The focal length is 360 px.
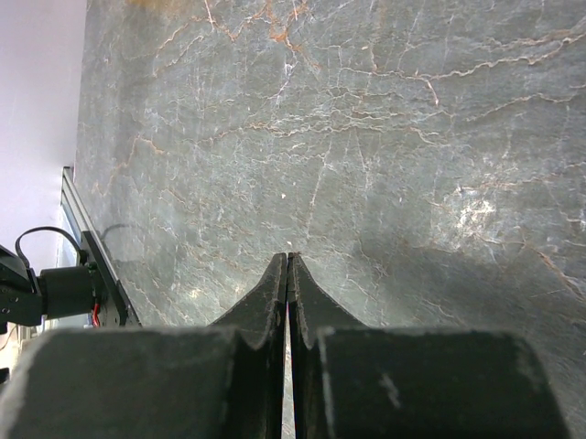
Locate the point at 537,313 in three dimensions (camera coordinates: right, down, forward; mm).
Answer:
(76, 29, 109)

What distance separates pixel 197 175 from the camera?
270 millimetres

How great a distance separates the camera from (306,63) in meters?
0.180

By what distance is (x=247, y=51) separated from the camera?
21.8 cm

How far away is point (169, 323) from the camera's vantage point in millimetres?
316

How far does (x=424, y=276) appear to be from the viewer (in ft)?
0.447

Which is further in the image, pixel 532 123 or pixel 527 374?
pixel 532 123

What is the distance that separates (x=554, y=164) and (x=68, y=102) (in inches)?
28.05

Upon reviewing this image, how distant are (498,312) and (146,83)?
1.142 ft

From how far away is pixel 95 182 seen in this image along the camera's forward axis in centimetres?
49.6

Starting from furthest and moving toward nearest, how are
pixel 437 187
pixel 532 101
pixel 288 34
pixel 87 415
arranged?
pixel 288 34
pixel 437 187
pixel 532 101
pixel 87 415

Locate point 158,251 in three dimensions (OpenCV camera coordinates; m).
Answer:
(-0.122, 0.029, 0.330)

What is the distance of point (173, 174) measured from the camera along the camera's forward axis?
0.992 ft

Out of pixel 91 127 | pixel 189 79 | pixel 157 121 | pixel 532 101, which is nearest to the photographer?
pixel 532 101

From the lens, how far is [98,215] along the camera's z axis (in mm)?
488

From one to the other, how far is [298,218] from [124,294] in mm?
311

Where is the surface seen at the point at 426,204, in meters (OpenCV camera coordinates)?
(0.051, -0.006, 0.135)

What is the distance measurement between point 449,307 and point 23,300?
0.441 m

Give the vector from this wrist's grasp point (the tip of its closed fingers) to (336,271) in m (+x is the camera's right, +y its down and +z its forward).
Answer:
(0.024, 0.006, 0.020)

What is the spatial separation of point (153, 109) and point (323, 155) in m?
0.226

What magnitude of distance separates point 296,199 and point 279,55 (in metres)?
0.081

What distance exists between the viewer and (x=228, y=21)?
0.233 metres

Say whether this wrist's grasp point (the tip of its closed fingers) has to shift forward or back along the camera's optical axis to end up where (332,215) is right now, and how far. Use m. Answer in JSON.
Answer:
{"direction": "forward", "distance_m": 0.021}

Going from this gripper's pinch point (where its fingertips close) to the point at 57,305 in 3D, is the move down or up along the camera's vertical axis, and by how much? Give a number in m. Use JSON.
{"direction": "down", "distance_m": 0.083}

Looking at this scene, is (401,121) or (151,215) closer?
(401,121)

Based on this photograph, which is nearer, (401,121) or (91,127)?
(401,121)

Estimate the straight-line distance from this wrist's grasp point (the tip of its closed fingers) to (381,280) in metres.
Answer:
0.041
